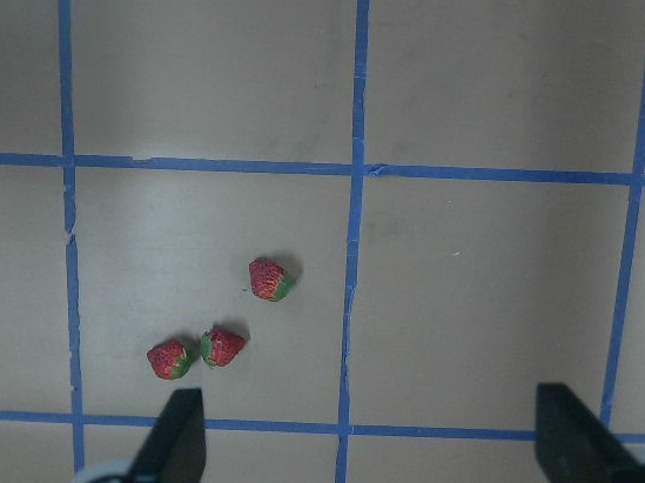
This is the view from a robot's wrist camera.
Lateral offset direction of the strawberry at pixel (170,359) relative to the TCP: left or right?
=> left
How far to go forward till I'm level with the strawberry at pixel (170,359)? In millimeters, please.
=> 290 mm
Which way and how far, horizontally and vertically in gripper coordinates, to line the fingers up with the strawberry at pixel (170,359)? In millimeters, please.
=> left by 145 mm / down by 105 mm
